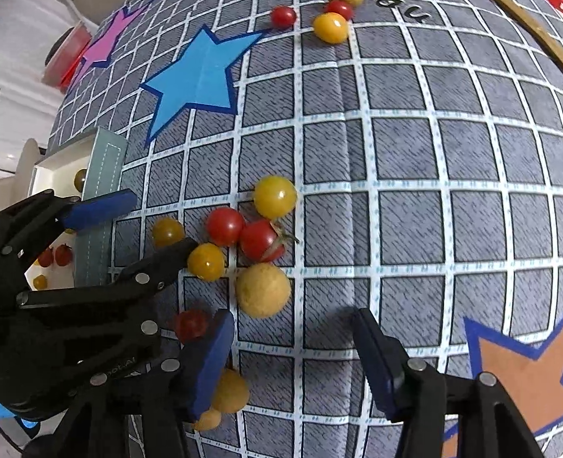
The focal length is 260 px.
Does the spot at pixel (409, 180) lie farther from the camera than the spot at pixel (198, 280)? No
What depth would a depth sensor at the camera report for the spot at pixel (177, 198) (cm)? 16.3 centimeters
What depth does the camera see the spot at pixel (119, 346) at (cm)? 7.6 centimeters
The spot at pixel (481, 311) vs the spot at pixel (337, 117): is the first one nearer the camera? Yes
What's the distance to the spot at pixel (351, 102) from the camera position (cm)? 13.3 centimeters
